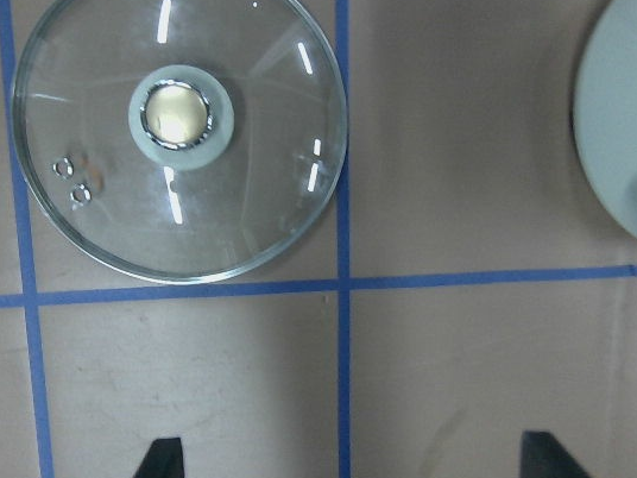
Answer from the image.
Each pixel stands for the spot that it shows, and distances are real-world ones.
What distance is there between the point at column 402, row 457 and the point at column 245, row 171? approx. 271 millimeters
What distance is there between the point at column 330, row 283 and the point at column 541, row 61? approx. 237 millimeters
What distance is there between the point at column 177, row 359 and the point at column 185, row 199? approx. 126 millimeters
